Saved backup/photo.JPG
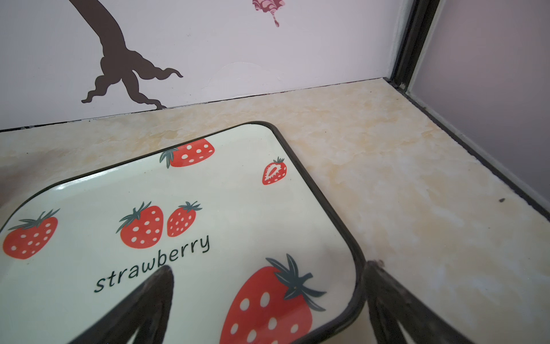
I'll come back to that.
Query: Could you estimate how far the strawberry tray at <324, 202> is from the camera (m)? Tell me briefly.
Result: Maybe 0.197 metres.
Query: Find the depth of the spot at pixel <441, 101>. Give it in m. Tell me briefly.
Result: About 0.351 metres.
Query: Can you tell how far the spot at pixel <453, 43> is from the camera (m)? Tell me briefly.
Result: Close to 0.321 metres.
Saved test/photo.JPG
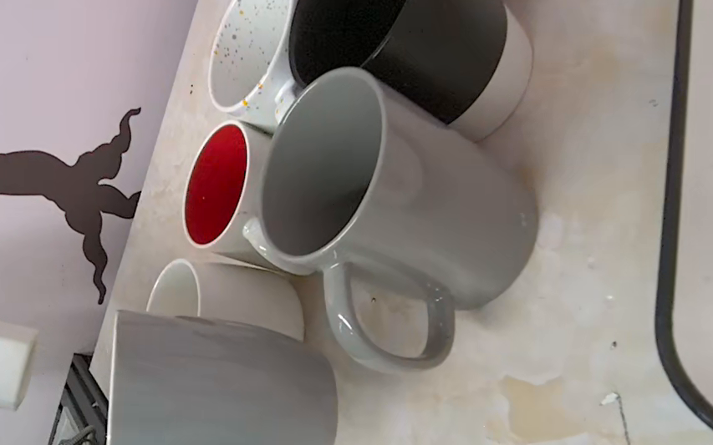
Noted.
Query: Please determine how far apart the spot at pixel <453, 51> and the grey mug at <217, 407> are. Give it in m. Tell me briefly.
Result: Around 0.182 metres.
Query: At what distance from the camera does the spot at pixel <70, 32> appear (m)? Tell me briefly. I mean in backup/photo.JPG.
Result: 0.387 metres or so.
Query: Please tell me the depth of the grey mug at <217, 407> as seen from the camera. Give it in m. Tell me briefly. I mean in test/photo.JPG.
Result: Its depth is about 0.224 metres.
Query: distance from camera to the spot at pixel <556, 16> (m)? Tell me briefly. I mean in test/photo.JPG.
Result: I'd estimate 0.327 metres.
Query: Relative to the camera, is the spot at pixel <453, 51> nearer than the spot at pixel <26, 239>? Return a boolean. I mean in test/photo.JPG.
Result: true
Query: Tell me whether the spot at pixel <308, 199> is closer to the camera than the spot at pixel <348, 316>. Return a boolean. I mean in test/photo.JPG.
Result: false
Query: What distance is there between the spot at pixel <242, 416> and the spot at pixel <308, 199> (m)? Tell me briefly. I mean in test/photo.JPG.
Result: Straight line: 0.103 metres.
